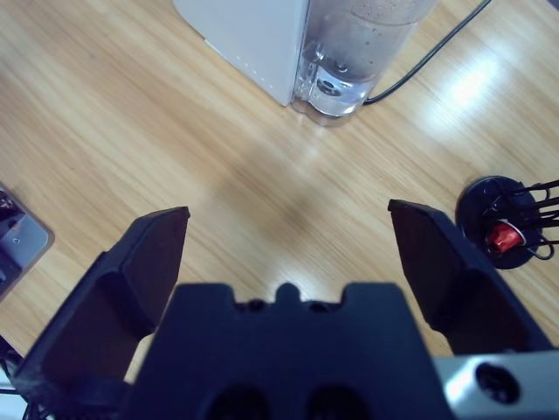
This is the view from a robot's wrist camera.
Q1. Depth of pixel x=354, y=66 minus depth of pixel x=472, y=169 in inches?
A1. Approximately -4.3 inches.

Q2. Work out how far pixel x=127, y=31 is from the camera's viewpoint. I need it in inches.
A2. Approximately 11.8 inches.

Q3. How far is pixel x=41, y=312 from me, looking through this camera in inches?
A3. Approximately 10.0 inches.

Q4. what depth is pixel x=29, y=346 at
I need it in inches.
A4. Approximately 9.7 inches.

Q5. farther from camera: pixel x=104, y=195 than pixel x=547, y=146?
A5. No.

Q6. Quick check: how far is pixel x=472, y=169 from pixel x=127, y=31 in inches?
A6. Approximately 17.6 inches.

